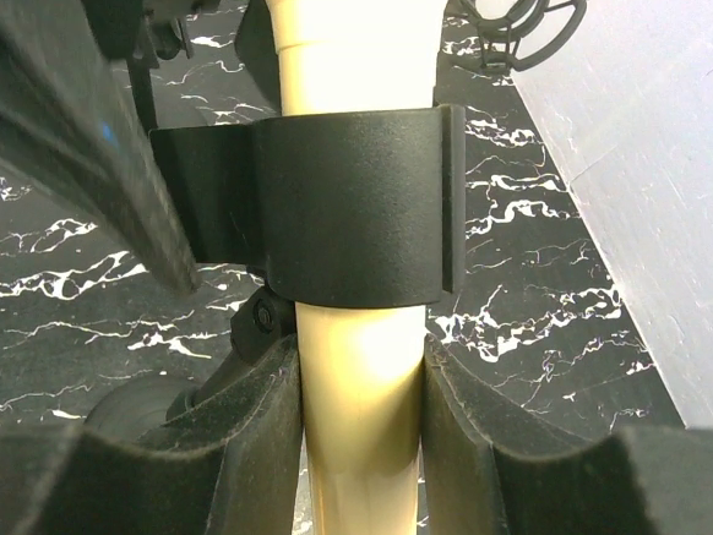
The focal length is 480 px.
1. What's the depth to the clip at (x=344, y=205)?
9.9 centimetres
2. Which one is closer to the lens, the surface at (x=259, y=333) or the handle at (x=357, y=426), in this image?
the handle at (x=357, y=426)
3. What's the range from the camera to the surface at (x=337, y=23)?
9.3 centimetres
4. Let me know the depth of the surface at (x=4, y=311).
37.8 centimetres
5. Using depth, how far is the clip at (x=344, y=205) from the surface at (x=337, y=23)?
3.4 centimetres
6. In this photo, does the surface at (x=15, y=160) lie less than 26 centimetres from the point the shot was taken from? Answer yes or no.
yes
